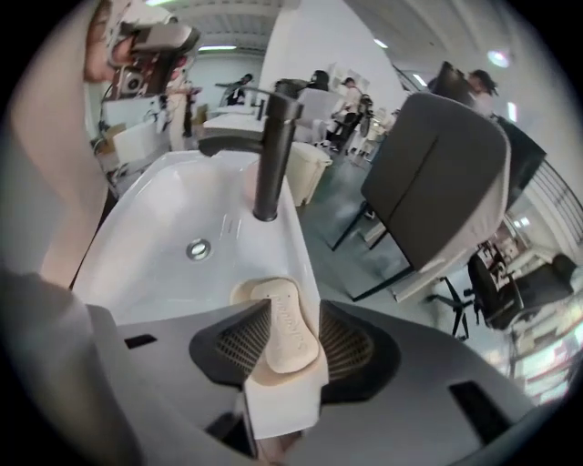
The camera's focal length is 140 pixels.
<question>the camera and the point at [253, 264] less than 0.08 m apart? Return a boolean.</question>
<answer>false</answer>
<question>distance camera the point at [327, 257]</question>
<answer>about 0.816 m</answer>
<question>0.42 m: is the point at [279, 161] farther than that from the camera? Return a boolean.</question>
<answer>false</answer>
